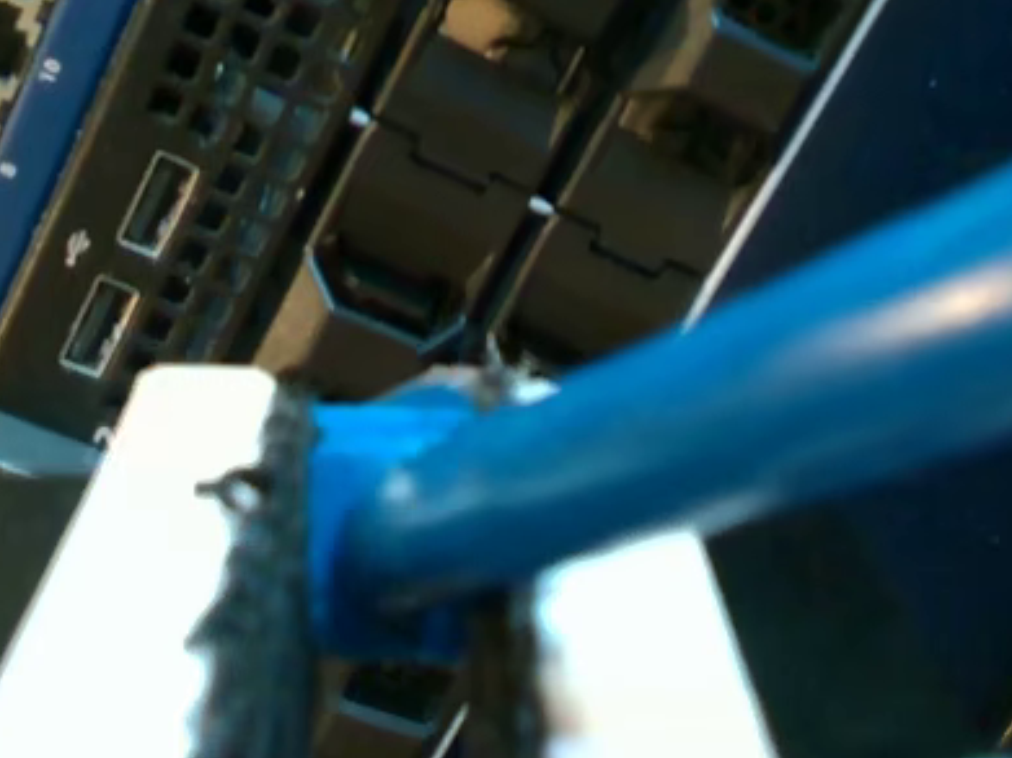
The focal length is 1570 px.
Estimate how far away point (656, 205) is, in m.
0.222
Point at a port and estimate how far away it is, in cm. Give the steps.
Position in the image: (110, 303)
Edge pixels: (78, 370), (120, 284)
Span in the image = sqrt((120 - 78)^2 + (370 - 284)^2) = 96 px
True span: about 1.4 cm
Depth = focal length * true span / span in the image = 1570 * 1.4 / 96 = 22.9 cm
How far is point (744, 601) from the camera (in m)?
0.084
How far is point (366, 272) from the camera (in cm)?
22.4
